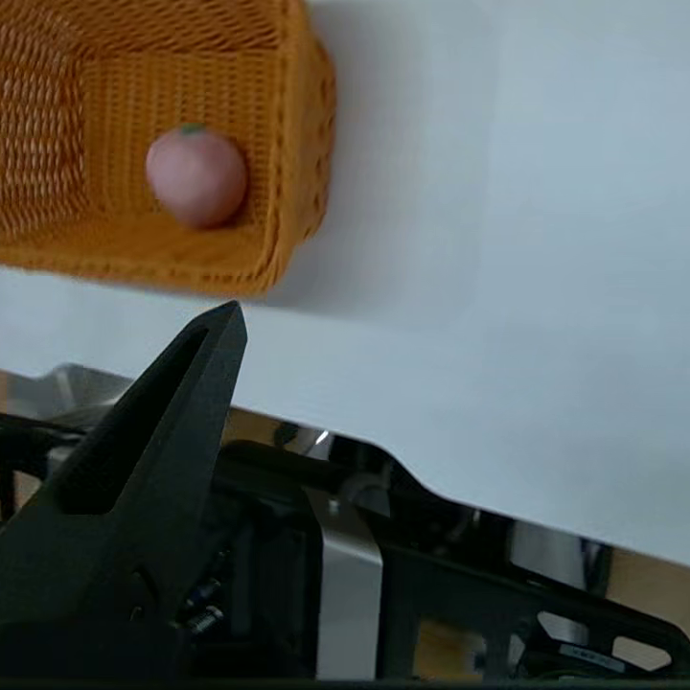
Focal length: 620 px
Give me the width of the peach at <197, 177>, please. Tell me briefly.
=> Roughly 0.068 m.
